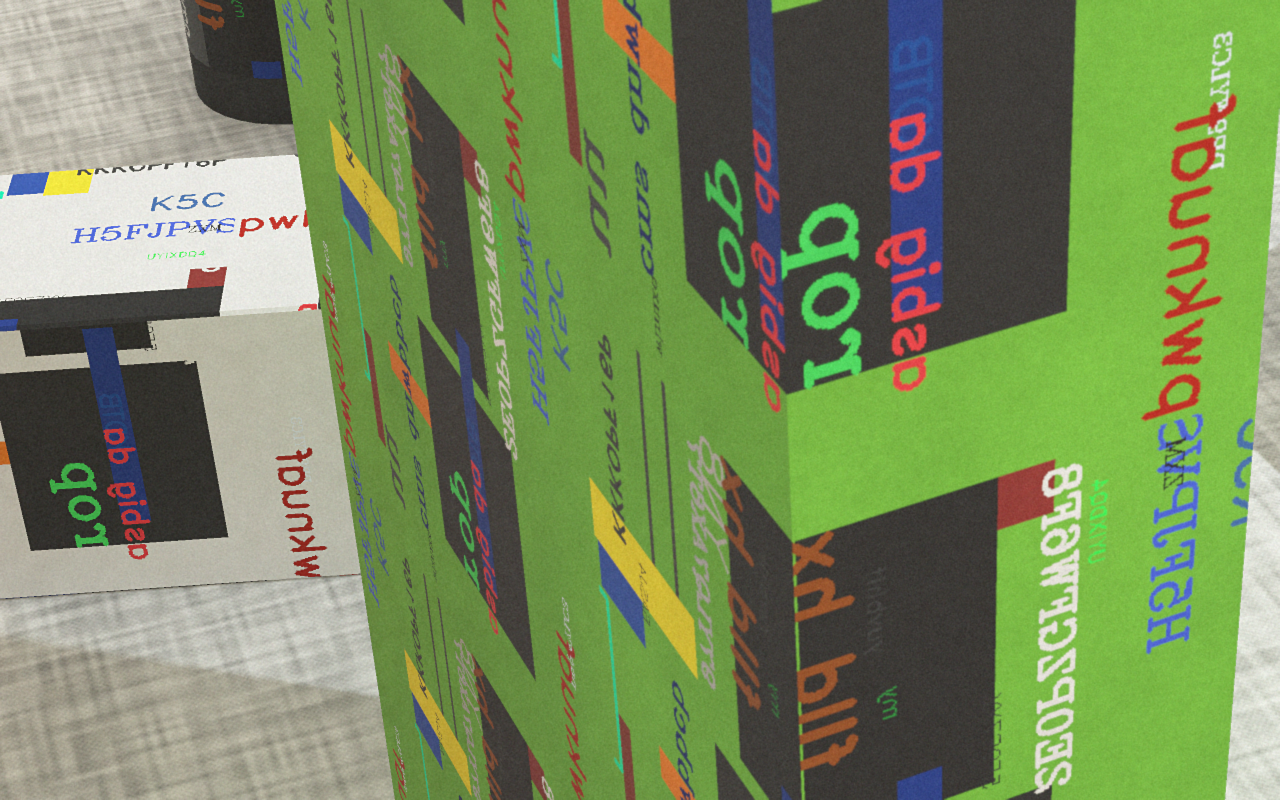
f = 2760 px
estimated depth of point x=127, y=297 (inches): 23.2
which farther point x=442, y=771 vs point x=1139, y=62: point x=442, y=771
measured depth of point x=442, y=121 (inches): 14.6
more distant: point x=270, y=707 or point x=1220, y=418: point x=270, y=707
distance camera to point x=852, y=718 (inches): 12.0
